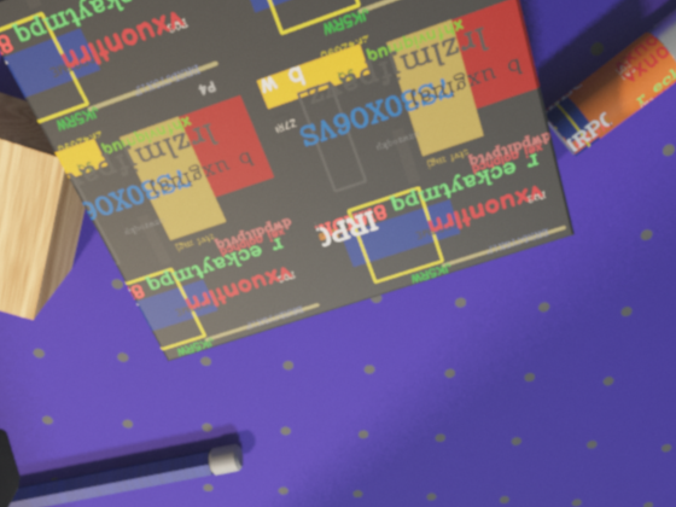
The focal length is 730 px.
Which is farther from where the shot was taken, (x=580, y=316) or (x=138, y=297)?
(x=580, y=316)

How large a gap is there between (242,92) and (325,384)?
0.108 metres

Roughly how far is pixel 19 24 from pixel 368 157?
0.246 ft

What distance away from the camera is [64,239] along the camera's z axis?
7.58 inches

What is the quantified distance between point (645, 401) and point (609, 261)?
0.175 ft

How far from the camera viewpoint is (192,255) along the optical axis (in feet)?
0.554

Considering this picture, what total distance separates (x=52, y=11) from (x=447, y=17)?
0.257 ft

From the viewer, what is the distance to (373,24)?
14.7 centimetres

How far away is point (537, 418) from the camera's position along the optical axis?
23.5cm

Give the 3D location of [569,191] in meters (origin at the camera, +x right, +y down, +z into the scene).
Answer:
(0.064, -0.017, 0.202)

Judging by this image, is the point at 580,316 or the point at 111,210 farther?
the point at 580,316

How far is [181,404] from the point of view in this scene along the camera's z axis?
233mm

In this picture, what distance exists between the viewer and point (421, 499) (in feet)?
0.820

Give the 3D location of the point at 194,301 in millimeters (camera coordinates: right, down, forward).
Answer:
(-34, 11, 174)

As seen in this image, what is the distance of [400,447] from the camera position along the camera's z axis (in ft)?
0.789

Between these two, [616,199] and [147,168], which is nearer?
[147,168]

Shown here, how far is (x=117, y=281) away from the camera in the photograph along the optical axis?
215mm
